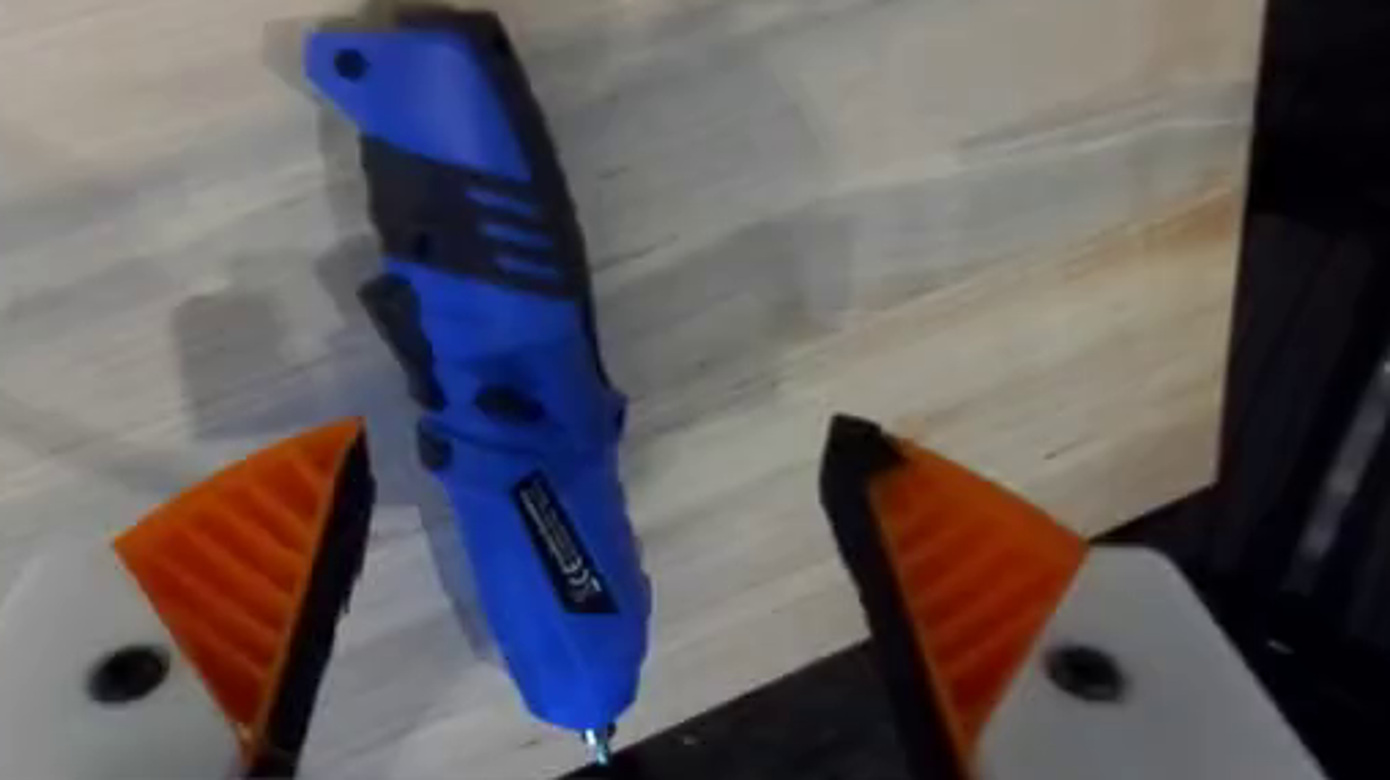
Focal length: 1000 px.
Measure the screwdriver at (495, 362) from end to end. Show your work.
Real size ≈ 22.0 cm
Edge pixels: (403, 2), (598, 763)
Size in the image = √((598 − 403)² + (763 − 2)²) = 786 px
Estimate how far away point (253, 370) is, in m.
0.256
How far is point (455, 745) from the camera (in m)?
0.327
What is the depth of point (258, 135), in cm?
23.5
